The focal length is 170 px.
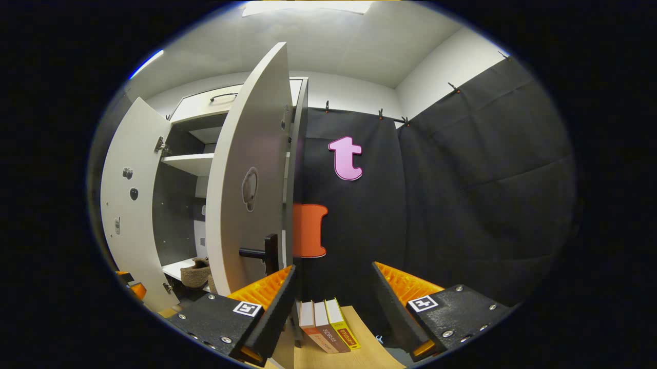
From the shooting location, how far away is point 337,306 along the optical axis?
17.45 inches

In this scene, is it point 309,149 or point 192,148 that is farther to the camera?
point 309,149

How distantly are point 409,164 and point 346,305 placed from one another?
96.0 cm

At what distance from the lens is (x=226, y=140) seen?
0.109 m

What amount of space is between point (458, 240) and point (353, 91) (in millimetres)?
1817

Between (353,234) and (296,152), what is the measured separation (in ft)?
1.864

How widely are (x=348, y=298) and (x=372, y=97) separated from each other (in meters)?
2.080

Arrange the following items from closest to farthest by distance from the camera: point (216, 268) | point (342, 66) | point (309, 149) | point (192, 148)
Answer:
point (216, 268) → point (192, 148) → point (309, 149) → point (342, 66)

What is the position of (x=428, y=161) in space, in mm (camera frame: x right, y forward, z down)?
(512, 724, -158)

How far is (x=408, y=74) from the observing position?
4.424 feet

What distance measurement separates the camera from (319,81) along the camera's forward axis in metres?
1.493

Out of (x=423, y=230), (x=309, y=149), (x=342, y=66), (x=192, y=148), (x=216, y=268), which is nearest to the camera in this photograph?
(x=216, y=268)

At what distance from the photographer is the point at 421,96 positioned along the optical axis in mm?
1202

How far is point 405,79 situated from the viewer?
1432 millimetres

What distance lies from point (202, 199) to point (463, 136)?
1221 millimetres

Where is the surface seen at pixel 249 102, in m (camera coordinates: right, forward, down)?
(-0.080, 0.129, -0.098)

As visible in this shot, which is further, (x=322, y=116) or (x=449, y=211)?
(x=322, y=116)

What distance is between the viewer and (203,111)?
35.1 cm

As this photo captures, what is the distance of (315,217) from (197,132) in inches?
28.00

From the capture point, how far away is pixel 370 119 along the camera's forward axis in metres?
0.949

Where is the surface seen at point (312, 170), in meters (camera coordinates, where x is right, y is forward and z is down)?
(-0.086, 0.837, -0.107)

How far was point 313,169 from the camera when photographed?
0.838 metres

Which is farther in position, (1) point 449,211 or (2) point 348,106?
(2) point 348,106
